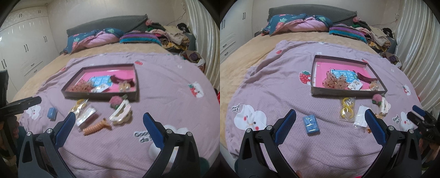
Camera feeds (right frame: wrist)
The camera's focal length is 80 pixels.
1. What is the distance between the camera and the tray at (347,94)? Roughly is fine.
About 27cm from the camera.
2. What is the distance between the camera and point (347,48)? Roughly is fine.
About 64cm from the camera.
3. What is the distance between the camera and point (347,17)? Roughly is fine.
About 147cm from the camera.
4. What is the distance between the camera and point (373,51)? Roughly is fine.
About 84cm from the camera.
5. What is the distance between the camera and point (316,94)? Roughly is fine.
About 26cm from the camera.
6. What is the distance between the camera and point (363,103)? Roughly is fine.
About 28cm from the camera.
